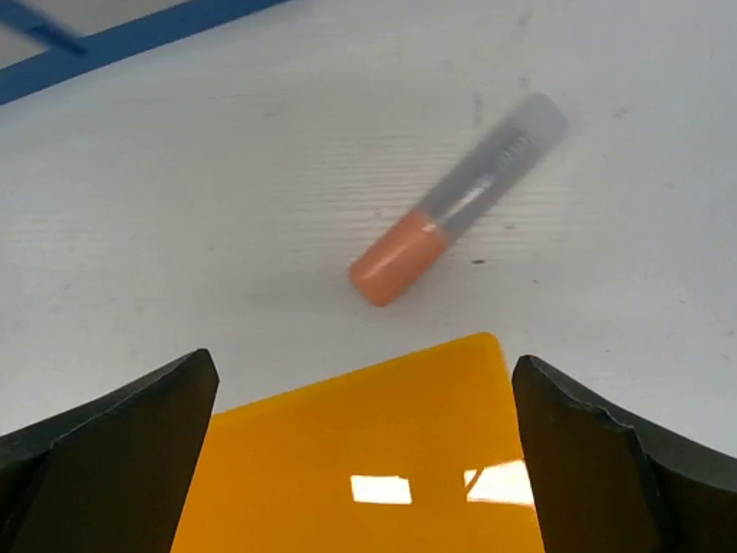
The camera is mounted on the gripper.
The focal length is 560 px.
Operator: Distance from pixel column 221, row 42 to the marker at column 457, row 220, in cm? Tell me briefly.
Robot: roughly 13.7 cm
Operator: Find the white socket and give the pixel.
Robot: I don't see the white socket anywhere in the frame.
